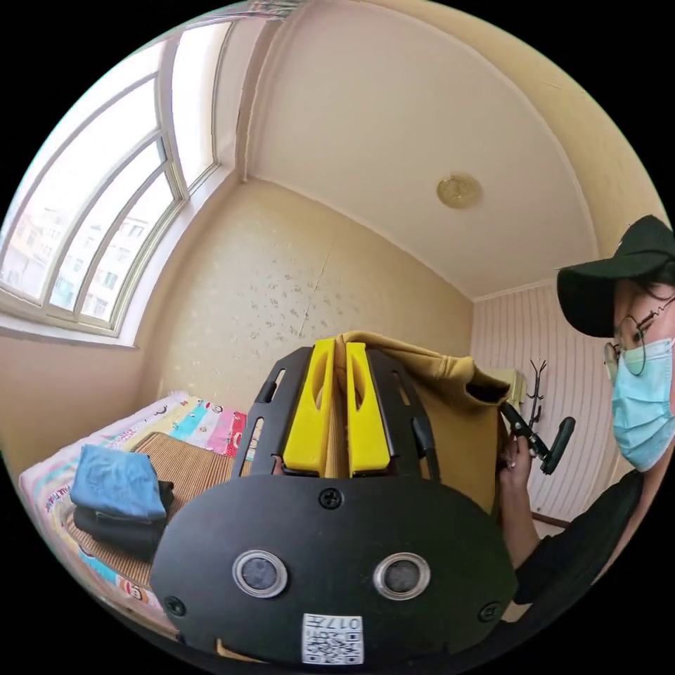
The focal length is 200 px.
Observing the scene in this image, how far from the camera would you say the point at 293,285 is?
2089mm

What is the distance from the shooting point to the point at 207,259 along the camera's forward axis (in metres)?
1.751

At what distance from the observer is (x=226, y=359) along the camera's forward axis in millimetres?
1797

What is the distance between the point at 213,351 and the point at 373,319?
1.843 metres

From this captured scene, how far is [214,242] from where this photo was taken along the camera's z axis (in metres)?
1.774

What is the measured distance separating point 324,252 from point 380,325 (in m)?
1.125

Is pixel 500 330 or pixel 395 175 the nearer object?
pixel 395 175

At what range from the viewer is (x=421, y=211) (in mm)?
2031

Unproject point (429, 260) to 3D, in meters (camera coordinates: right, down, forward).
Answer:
(1.402, -1.331, 2.764)

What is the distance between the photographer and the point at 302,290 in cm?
212.3

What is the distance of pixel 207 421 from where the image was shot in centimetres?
132.2

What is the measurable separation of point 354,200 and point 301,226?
0.766 m

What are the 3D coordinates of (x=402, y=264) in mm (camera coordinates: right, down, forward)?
(898, -1168, 2655)

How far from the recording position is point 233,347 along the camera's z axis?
183.6 cm

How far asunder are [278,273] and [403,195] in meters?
1.764

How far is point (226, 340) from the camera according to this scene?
1.815 m

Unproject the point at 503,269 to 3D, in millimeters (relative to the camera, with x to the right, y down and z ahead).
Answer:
(2565, -1190, 2351)

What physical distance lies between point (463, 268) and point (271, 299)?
2.864 metres

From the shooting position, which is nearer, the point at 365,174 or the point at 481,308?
the point at 365,174

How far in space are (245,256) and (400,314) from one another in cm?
203.2
